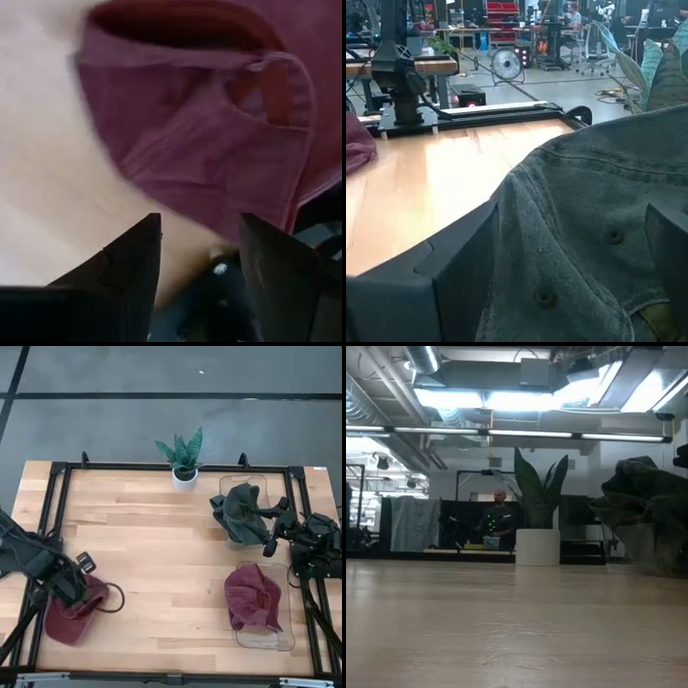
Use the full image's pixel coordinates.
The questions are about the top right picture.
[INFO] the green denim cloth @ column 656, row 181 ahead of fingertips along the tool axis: 0.058 metres
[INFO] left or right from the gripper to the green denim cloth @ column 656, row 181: right
